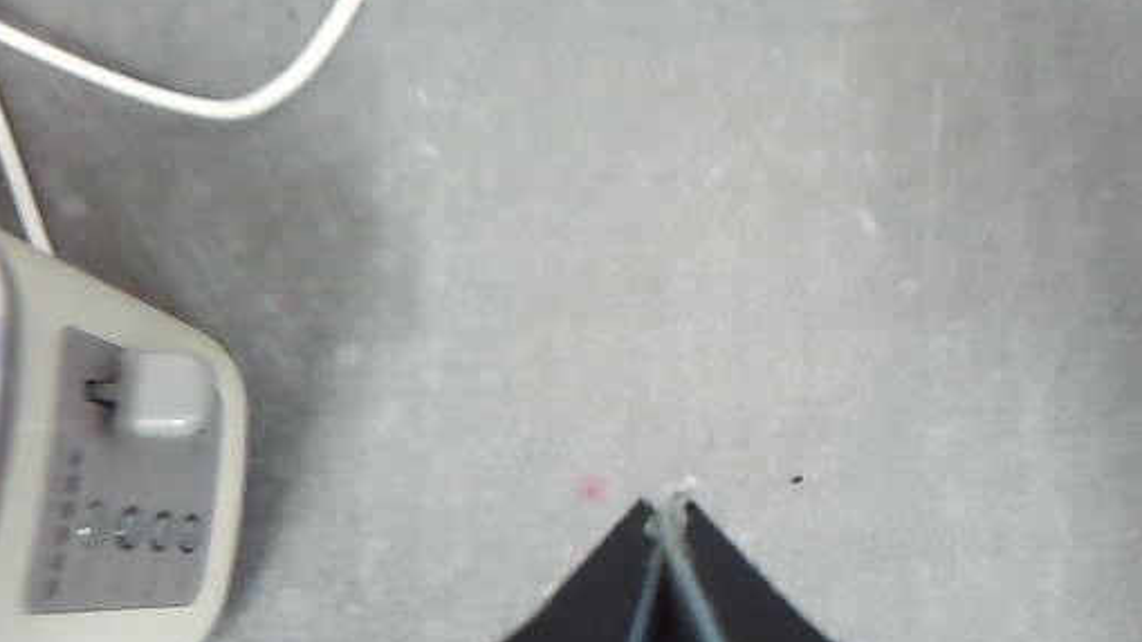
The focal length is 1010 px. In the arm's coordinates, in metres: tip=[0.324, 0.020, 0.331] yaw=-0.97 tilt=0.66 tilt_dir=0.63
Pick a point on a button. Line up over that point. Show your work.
Button: pixel (160, 391)
Going straight down, the gripper lands at: (688, 612)
Gap right in the image ≈ -0.163 m
Gap up in the image ≈ 0.062 m
Image right, in the arm's axes = (cos(yaw), sin(yaw)) = (cos(-0.97), sin(-0.97)) = (0.565, -0.825)
Image up, in the arm's axes = (-sin(yaw), cos(yaw)) = (0.825, 0.565)
Move = gap right * image right + gap up * image up = -0.163 * (0.565, -0.825) + 0.062 * (0.825, 0.565) = (-0.041, 0.170) m
Target = tip + move = (0.324, 0.020) + (-0.041, 0.170) = (0.283, 0.190) m
Length of the move = sqrt((-0.041)^2 + 0.170^2) = 0.175 m
Lined up already (within 0.02 m)? 0.175 >= 0.02, so no
